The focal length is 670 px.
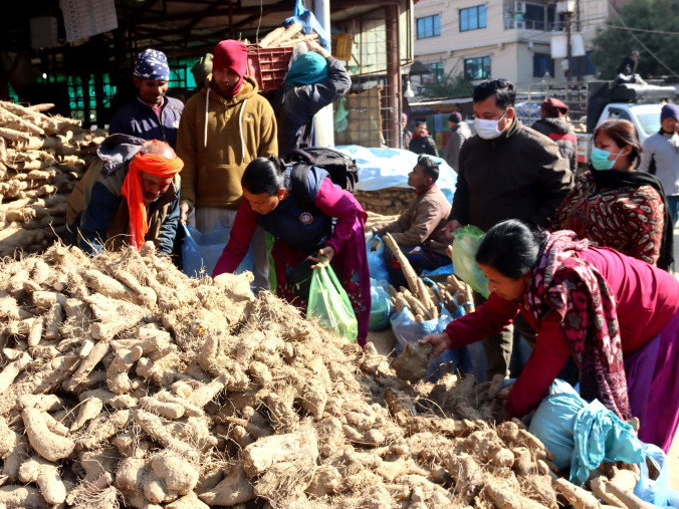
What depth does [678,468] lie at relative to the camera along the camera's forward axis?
10.9 feet

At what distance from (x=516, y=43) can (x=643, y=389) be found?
108 feet

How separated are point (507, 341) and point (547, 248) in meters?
1.45

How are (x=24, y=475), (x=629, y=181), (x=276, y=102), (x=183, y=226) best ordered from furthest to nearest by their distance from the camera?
(x=276, y=102)
(x=183, y=226)
(x=629, y=181)
(x=24, y=475)

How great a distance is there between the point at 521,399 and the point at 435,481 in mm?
532

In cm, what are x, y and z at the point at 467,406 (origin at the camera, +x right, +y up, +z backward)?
(52, -62, -275)

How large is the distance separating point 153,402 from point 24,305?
0.81 m

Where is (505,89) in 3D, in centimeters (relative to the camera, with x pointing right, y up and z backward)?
(92, 91, -374)

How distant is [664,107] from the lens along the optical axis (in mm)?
8475

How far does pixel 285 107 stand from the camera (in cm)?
471

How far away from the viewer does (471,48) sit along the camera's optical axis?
34674mm

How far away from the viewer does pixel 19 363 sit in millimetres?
2434

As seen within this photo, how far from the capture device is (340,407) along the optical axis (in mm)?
2486

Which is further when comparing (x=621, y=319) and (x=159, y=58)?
(x=159, y=58)

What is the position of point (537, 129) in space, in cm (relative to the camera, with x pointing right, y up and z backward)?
(185, 117, -633)

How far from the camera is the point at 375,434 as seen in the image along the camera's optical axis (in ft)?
7.93

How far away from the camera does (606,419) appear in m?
2.50

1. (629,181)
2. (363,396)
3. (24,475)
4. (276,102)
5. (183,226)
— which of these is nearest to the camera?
(24,475)

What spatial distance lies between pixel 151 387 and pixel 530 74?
114 ft

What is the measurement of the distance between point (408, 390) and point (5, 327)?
1623 mm

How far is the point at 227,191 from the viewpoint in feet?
13.6

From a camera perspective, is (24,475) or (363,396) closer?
(24,475)
